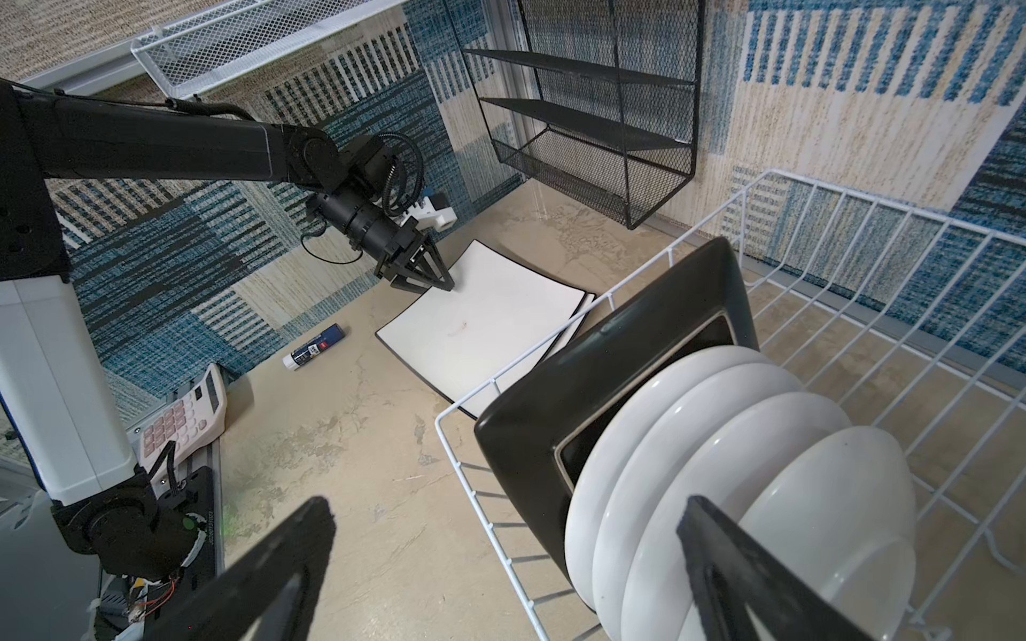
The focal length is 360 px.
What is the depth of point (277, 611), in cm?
7.9
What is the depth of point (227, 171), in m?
0.370
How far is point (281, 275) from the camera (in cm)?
65.1
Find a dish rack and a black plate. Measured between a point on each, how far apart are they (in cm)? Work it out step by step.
Dish rack: pixel (849, 268), depth: about 41.0 cm
Black plate: pixel (539, 428), depth: about 19.9 cm
Difference in the image plane: about 38.8 cm
Depth difference = 41.0 - 19.9 = 21.1 cm
Distance = sqrt(difference in the image plane^2 + depth difference^2) = sqrt(38.8^2 + 21.1^2) = 44.2 cm
